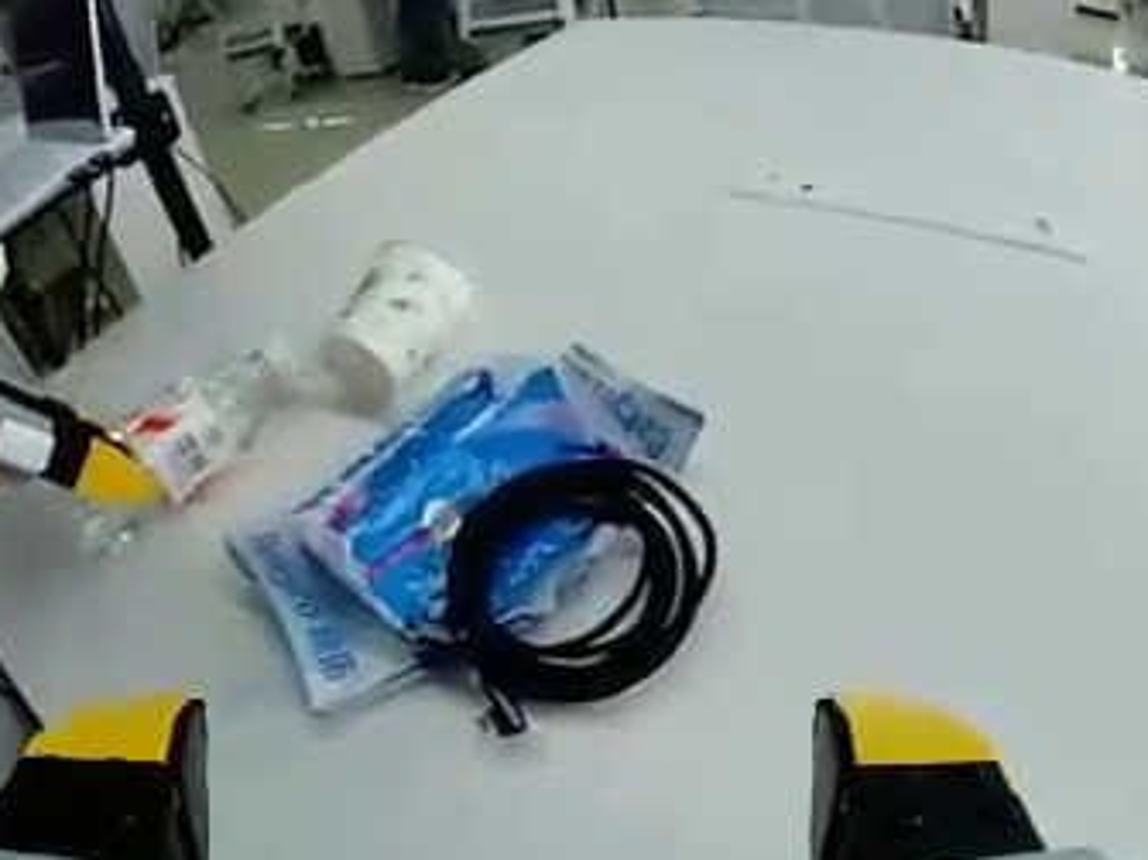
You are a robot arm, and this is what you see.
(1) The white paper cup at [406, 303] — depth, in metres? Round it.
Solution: The white paper cup at [406, 303] sits about 0.41m away.
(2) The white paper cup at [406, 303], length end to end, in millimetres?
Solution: I'd put the white paper cup at [406, 303] at 100mm.
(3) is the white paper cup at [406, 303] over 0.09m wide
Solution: no
